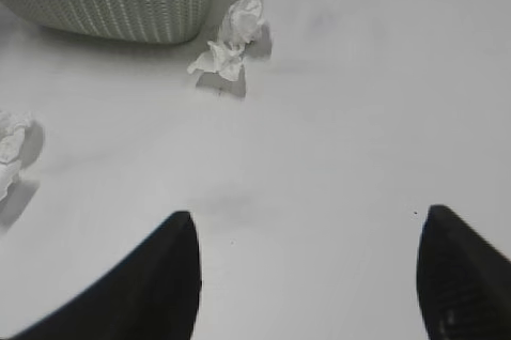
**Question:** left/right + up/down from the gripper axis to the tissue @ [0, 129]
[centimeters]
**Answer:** left by 22.4 cm / down by 7.9 cm

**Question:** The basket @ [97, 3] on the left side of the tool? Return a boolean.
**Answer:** true

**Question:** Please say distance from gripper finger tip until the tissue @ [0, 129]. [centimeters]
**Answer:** approx. 35.5 cm

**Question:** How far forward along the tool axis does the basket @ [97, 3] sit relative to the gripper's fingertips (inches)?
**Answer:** approx. 13.2 in

